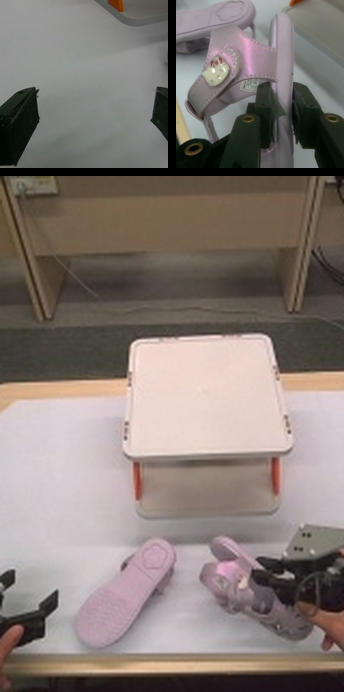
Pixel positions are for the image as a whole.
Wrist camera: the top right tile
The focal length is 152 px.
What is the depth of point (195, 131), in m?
0.18
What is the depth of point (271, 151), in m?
0.09
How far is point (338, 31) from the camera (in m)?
0.25
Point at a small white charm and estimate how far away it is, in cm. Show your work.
Pixel: (214, 73)
Edges: (207, 82), (225, 62)
Size in pixels = sqrt((225 - 207)^2 + (82 - 62)^2) = 27 px
True size: about 1.8 cm
Depth = focal length * true size / size in pixels = 152 * 1.8 / 27 = 10.1 cm
